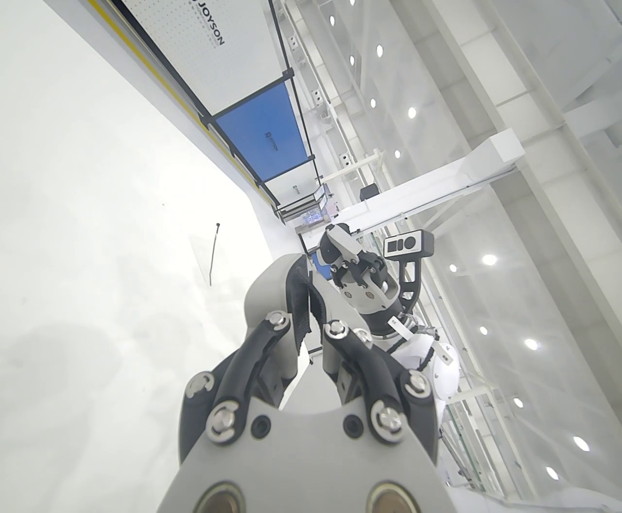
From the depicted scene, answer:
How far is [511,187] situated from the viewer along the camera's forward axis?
263.3 centimetres

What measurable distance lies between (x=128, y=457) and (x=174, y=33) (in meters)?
2.18

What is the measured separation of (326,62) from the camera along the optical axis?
4643 millimetres

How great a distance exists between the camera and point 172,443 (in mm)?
194

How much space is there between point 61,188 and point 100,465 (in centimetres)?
22.3

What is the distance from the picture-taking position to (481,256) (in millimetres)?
3437

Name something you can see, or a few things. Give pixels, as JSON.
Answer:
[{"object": "thin black zip tie", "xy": [213, 252]}]

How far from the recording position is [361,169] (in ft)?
16.26

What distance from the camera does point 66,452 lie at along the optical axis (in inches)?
5.01

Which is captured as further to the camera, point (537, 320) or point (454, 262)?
point (454, 262)

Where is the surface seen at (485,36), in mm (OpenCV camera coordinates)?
(1980, -2611, 2297)

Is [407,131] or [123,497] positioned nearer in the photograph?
[123,497]

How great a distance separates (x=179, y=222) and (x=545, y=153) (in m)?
3.39

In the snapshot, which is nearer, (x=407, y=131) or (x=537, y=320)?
(x=537, y=320)

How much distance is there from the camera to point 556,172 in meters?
2.11

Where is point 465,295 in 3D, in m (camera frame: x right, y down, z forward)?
(2.959, 0.447, 4.083)

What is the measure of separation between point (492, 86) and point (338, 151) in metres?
2.82

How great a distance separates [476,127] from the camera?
9.030ft
